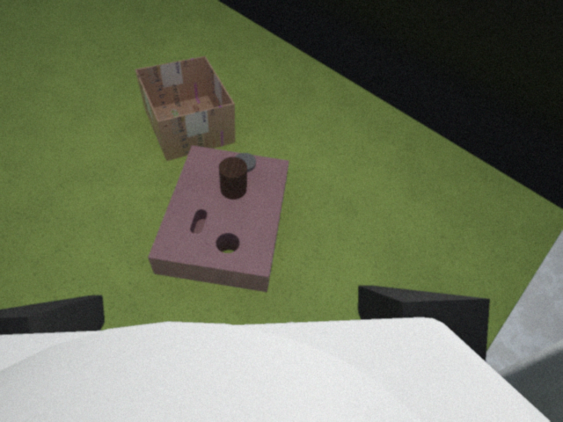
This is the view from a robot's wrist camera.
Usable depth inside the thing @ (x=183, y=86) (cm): 7.7 cm
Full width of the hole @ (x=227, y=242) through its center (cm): 2.9 cm
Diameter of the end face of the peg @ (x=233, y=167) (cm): 3.6 cm
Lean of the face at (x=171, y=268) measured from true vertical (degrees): 0°
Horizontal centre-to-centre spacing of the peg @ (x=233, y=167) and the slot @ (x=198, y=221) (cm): 6.8 cm
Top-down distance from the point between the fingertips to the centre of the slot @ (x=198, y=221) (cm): 23.5 cm
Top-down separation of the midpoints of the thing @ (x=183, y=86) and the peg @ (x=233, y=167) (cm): 18.7 cm
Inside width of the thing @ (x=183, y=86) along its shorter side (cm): 11.0 cm
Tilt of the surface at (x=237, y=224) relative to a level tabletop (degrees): 0°
